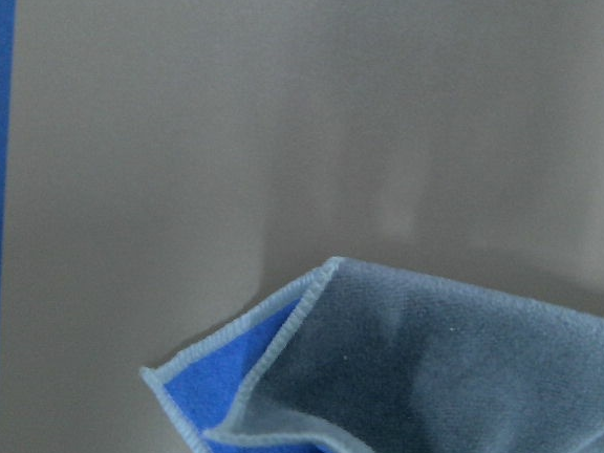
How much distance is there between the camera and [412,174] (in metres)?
0.188

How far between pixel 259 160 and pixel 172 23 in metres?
0.060

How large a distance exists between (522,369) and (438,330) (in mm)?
35

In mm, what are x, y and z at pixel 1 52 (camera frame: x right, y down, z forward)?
(-114, -66, 186)

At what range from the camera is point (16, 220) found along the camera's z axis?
0.644 ft

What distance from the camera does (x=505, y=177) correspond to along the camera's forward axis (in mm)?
187

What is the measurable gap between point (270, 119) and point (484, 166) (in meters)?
0.085

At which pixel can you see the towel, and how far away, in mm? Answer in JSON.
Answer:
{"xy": [474, 382], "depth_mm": 184}

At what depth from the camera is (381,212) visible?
0.190 m

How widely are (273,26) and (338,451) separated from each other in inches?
6.33

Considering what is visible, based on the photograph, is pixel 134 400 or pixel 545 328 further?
pixel 134 400

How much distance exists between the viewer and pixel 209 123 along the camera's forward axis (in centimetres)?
18.7

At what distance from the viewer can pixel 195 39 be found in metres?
0.183

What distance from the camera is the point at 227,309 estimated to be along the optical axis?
0.199m

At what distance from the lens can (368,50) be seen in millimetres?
181

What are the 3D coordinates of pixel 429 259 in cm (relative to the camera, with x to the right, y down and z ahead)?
(5.1, 1.3, 19.3)
